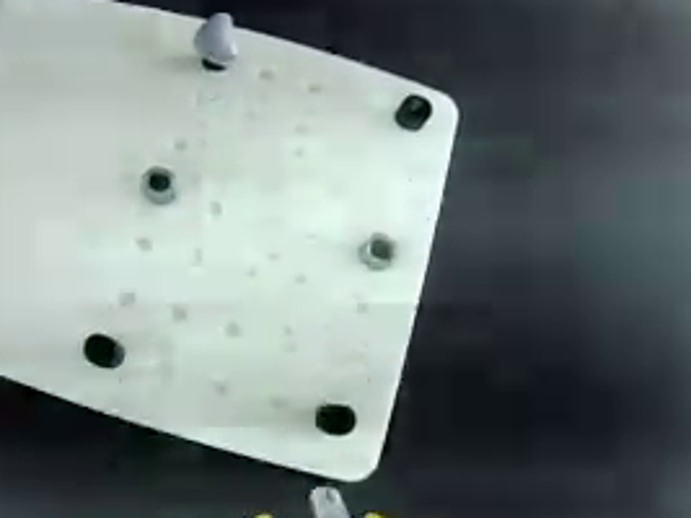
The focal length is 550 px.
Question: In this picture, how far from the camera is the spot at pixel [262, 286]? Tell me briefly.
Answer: Around 19 centimeters.

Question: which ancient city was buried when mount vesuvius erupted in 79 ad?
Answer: pompeii was buried by that eruption, along with nearby herculaneum.

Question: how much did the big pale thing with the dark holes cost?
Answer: can't tell from the photo

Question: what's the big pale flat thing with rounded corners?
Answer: a white board or panel with holes

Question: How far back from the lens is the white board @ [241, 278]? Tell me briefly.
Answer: It's about 19 centimeters away.

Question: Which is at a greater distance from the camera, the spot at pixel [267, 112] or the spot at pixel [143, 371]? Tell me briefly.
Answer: It would be the spot at pixel [267, 112].

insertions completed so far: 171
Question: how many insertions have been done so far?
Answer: 171 insertions

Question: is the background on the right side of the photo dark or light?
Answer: the background on the right is dark.

